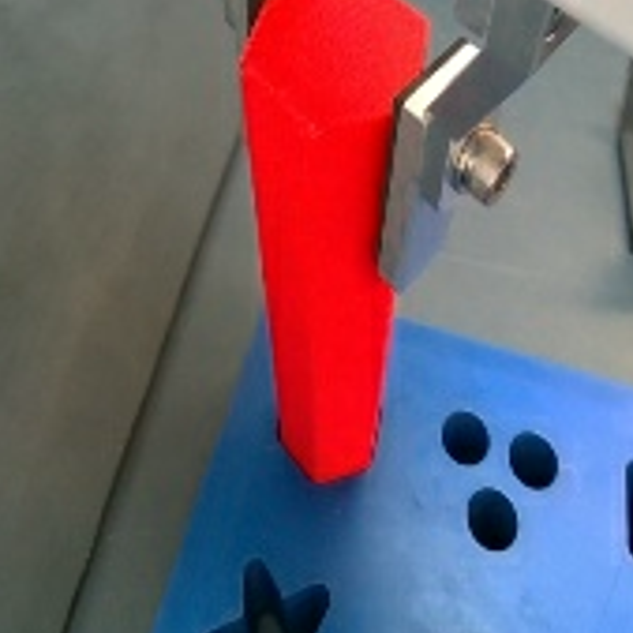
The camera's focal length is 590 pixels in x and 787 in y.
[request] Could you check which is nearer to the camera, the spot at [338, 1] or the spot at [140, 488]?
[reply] spot at [338, 1]
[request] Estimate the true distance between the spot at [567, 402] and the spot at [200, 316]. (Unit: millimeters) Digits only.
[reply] 191
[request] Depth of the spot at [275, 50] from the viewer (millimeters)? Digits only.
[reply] 124
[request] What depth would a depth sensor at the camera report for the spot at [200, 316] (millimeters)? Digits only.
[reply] 330
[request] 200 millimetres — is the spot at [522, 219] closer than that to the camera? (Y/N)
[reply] N
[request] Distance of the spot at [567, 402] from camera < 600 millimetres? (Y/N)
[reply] Y
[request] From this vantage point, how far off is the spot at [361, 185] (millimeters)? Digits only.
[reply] 127
